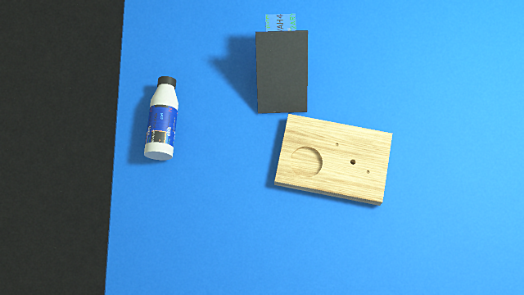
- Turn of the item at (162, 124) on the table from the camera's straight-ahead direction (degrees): 4
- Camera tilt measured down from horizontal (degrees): 71
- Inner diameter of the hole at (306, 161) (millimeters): 51
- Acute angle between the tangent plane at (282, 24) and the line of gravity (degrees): 90
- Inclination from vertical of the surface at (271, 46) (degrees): 46
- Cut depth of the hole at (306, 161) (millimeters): 8
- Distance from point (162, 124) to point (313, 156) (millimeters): 243
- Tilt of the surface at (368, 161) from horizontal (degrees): 0
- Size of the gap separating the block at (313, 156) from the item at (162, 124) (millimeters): 165
